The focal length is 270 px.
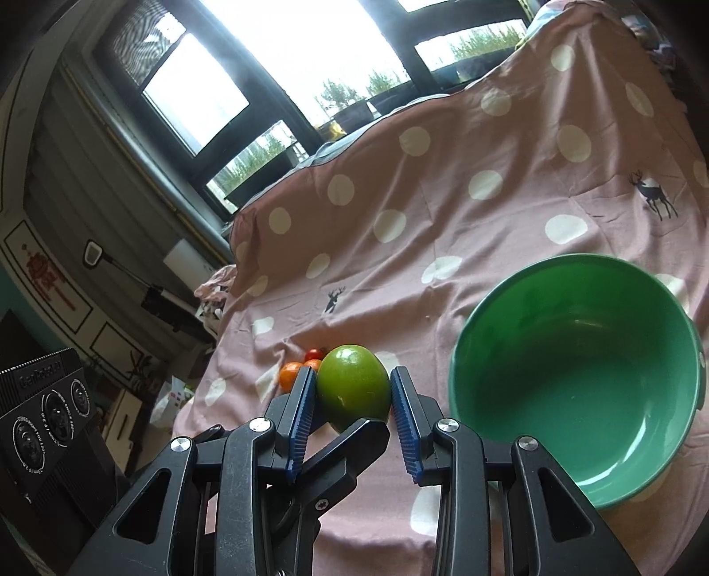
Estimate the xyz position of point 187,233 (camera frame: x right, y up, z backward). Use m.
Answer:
(-0.806, 0.343, -1.115)

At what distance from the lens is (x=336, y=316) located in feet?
1.32

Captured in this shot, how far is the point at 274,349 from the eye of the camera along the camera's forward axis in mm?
425

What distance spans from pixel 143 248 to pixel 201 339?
0.63 metres

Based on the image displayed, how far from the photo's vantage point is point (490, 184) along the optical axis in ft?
1.30

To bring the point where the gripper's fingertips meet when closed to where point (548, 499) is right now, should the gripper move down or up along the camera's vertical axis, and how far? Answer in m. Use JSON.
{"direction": "down", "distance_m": 0.017}

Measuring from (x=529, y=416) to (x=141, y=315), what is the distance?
7.421 ft

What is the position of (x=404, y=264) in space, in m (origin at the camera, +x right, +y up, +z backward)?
(0.081, 0.064, -0.427)

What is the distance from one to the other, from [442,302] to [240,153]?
129.4 centimetres

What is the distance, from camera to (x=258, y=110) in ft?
3.03

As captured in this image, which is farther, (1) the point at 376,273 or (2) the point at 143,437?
(2) the point at 143,437

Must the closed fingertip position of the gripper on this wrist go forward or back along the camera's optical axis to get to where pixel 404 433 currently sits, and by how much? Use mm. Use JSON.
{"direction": "back", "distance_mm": 45}

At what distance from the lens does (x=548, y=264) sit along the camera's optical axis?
19.3 centimetres

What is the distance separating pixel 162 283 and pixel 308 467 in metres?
1.66

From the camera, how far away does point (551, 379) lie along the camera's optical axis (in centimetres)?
19.3

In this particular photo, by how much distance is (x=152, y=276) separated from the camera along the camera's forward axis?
4.250 feet

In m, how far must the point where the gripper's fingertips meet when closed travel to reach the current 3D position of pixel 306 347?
0.30

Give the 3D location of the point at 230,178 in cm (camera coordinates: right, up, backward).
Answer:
(-65.4, 66.9, -123.7)

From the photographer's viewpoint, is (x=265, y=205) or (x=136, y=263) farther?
(x=136, y=263)

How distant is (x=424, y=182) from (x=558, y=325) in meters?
0.37

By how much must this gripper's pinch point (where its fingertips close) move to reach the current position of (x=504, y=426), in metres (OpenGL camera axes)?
(0.129, -0.068, -0.063)

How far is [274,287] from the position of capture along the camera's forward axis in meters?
0.65

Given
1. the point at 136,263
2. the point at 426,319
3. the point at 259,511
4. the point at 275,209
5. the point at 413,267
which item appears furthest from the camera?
the point at 136,263

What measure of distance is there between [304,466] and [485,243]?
37.0 centimetres

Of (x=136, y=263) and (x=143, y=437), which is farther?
(x=143, y=437)

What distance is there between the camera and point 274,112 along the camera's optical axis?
36.74 inches

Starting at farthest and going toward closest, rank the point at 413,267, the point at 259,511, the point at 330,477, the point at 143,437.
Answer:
the point at 143,437, the point at 413,267, the point at 330,477, the point at 259,511
